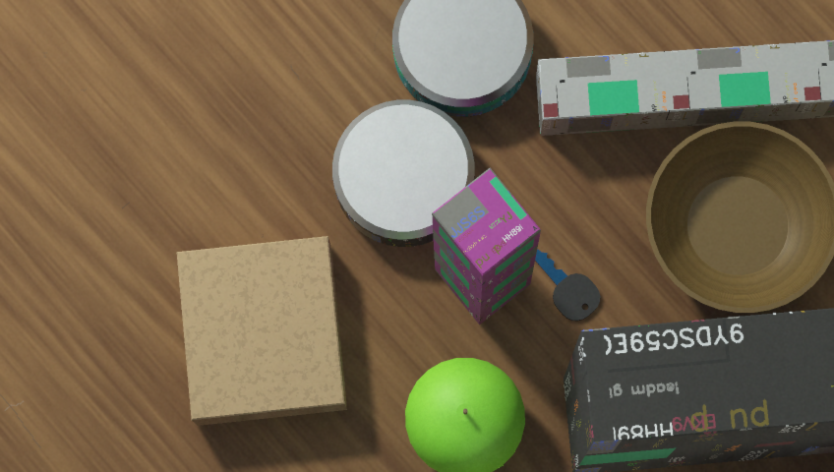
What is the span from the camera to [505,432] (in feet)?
4.600

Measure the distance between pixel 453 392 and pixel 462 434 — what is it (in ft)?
0.080

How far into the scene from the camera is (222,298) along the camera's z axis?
1.439 meters

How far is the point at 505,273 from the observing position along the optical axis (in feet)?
4.398

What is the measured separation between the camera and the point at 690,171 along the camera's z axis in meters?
1.470

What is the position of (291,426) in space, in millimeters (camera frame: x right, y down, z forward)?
(-75, 114, 1461)

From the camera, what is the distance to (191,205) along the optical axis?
1485 mm

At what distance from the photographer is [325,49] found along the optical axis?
150.1cm

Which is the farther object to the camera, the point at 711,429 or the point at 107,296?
the point at 107,296

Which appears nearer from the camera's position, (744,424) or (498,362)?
(744,424)

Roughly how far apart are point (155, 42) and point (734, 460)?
0.434 meters

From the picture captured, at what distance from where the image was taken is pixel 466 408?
1396 millimetres

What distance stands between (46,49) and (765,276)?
460mm

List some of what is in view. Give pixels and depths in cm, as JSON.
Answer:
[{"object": "box", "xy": [484, 245], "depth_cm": 128.4}, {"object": "bowl", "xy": [742, 216], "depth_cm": 147.4}]

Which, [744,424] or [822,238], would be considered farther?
[822,238]

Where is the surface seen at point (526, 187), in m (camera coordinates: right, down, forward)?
(0.067, -0.030, 1.484)

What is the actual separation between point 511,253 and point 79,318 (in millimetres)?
319

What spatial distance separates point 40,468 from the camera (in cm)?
145.9
